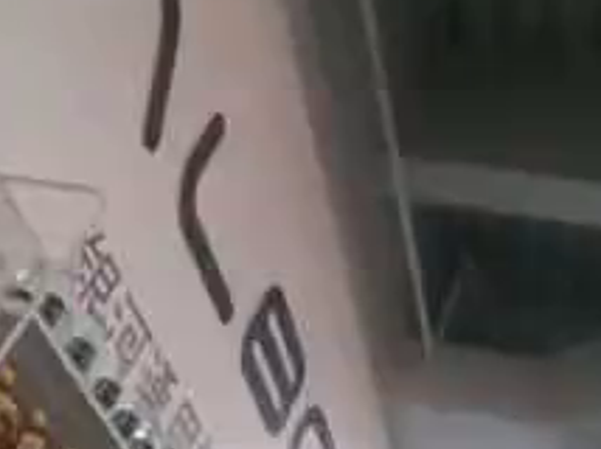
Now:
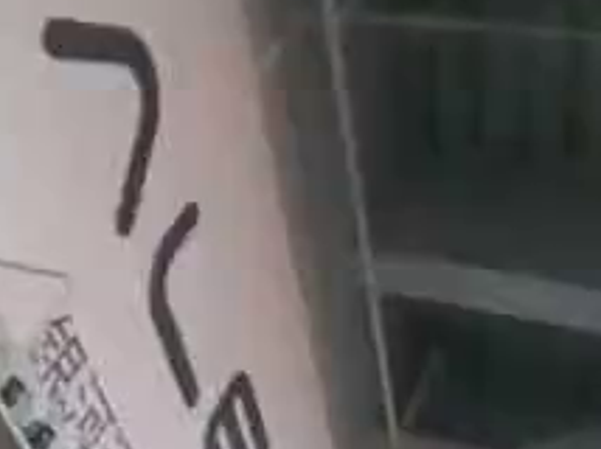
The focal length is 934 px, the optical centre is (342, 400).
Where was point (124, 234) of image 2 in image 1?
[153, 147]
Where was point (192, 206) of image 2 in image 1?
[218, 116]
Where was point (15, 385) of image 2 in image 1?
[54, 304]
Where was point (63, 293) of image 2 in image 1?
[95, 208]
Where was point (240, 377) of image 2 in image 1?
[273, 291]
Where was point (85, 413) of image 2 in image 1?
[123, 331]
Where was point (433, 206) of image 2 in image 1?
[463, 107]
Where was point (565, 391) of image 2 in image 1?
out of view
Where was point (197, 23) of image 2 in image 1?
out of view
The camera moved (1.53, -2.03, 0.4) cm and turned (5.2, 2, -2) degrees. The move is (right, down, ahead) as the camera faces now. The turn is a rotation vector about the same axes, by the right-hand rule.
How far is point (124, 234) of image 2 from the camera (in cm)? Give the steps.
Same point in image 1: (153, 147)
Lens distortion: small
With the camera's turn undone = (153, 147) rotated by (-5.2, -2, 2) degrees = (130, 228)
Shift in x = 130 - 124 = 6 px, too small to triangulate
Depth by eye ≈ 287.6 cm
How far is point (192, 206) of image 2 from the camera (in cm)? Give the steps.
Same point in image 1: (218, 116)
Lens distortion: small
With the camera's turn undone = (218, 116) rotated by (-5.2, -2, 2) degrees = (196, 201)
Shift in y = 201 - 206 = -5 px, too small to triangulate
Depth by eye ≈ 323.9 cm
